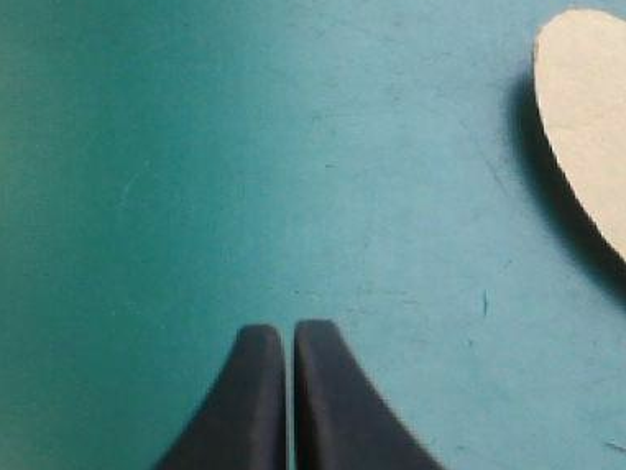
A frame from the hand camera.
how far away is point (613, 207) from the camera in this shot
Around 10.0 inches
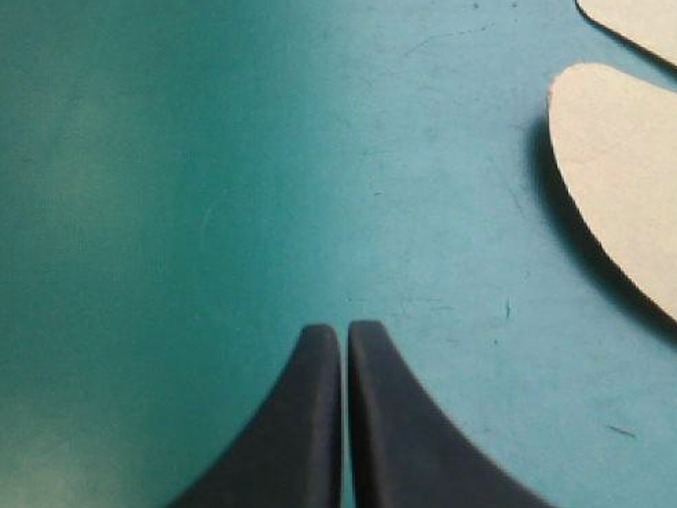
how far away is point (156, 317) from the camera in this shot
Around 9.5 inches
